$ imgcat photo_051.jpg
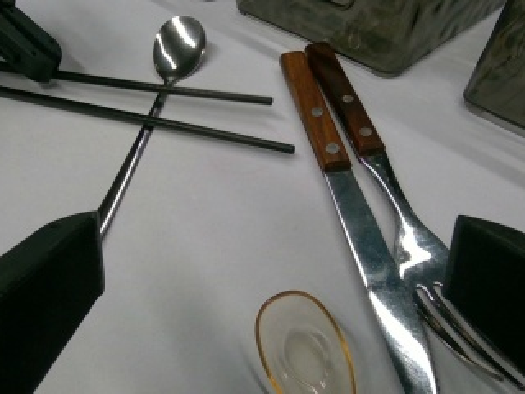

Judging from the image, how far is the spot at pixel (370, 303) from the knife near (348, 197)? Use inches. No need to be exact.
2in
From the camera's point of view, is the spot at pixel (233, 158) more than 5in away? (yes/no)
yes
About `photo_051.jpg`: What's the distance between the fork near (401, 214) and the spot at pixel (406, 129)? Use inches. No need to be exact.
2in
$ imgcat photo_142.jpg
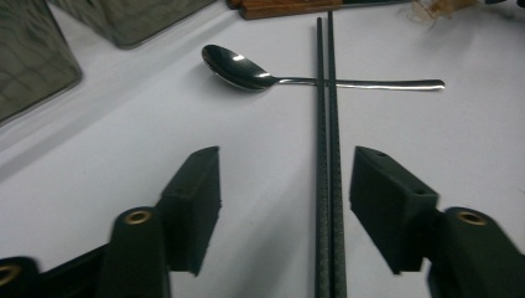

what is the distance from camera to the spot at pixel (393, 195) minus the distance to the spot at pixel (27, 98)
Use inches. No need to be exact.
-3in
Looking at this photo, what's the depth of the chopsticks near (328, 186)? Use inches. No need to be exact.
6in
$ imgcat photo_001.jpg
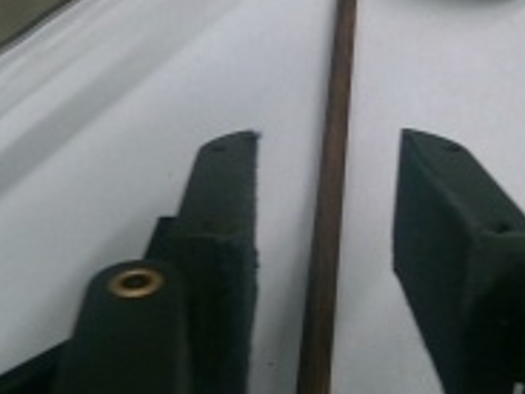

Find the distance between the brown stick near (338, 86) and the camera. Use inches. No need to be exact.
6in
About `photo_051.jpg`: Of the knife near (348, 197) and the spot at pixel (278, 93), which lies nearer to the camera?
the knife near (348, 197)
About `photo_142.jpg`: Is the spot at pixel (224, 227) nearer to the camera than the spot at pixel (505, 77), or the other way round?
the spot at pixel (224, 227)
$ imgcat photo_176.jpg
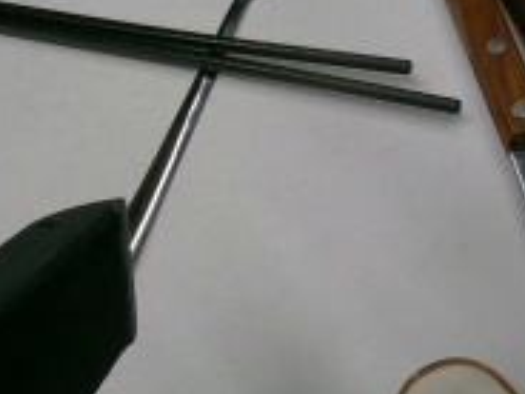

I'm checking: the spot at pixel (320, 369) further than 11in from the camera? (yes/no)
no
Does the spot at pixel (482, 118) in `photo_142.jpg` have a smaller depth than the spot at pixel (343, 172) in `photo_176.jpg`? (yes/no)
no
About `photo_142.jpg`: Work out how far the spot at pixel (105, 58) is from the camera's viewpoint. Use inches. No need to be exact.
7in
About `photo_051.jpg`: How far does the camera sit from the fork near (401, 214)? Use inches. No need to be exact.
6in
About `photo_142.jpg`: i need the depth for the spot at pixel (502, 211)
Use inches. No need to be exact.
6in
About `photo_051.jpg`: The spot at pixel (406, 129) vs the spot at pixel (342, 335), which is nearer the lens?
the spot at pixel (342, 335)
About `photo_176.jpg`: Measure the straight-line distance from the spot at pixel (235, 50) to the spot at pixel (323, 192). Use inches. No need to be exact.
3in
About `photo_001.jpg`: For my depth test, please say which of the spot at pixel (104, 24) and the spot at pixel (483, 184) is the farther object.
the spot at pixel (104, 24)
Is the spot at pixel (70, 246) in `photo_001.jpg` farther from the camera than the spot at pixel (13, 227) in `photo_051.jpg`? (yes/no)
no
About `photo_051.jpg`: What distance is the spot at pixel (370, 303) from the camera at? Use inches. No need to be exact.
5in
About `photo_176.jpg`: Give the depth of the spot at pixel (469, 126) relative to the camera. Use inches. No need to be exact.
7in
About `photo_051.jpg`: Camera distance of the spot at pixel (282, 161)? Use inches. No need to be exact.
7in
